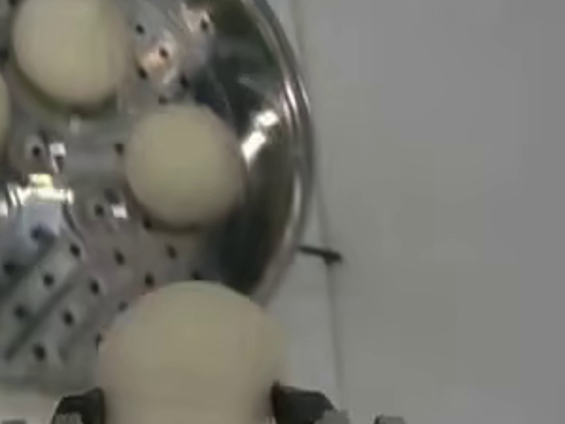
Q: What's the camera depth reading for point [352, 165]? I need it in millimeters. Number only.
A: 629
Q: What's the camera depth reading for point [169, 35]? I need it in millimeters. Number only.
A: 428
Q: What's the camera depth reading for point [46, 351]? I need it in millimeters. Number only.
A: 322
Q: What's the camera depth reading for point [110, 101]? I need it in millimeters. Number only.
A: 392
